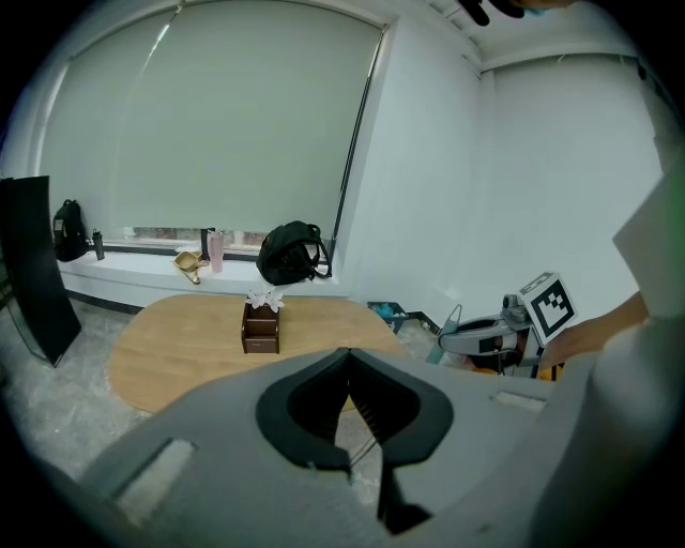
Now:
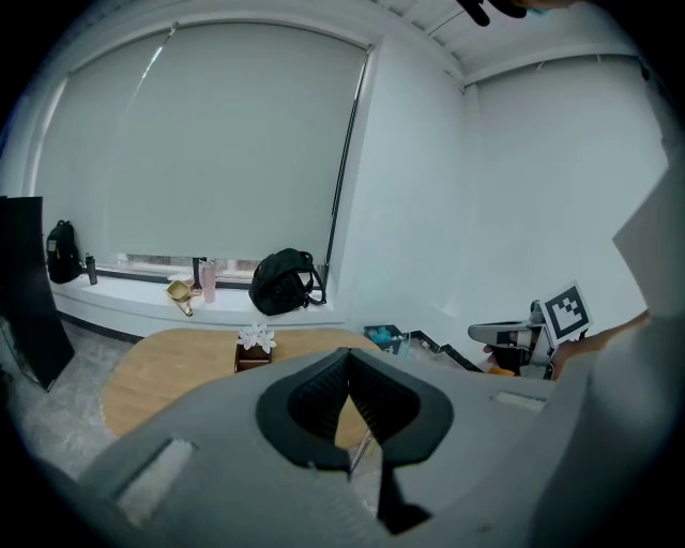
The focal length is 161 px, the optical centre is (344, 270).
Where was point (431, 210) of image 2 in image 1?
[441, 191]
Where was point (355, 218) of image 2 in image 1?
[364, 194]
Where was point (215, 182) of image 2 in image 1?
[225, 154]
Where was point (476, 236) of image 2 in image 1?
[484, 221]
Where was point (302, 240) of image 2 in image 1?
[310, 212]
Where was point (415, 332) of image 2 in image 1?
[417, 313]
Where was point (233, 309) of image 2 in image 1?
[241, 279]
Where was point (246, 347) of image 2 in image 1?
[254, 306]
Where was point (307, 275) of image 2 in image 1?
[314, 248]
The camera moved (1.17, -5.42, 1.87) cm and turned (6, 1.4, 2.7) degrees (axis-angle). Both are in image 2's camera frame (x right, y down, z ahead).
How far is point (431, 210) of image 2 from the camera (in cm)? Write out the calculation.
Same point in image 1: (441, 191)
Lens distortion: too large to triangulate
Estimated depth ≈ 109.8 cm
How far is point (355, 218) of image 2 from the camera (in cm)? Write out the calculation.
Same point in image 1: (364, 194)
Lens distortion: small
Without the rotation = (364, 194) rotated by (-6, -1.4, -2.7) degrees = (356, 213)
Shift in y = 213 - 218 = -5 px, too small to triangulate
Estimated depth ≈ 90.9 cm
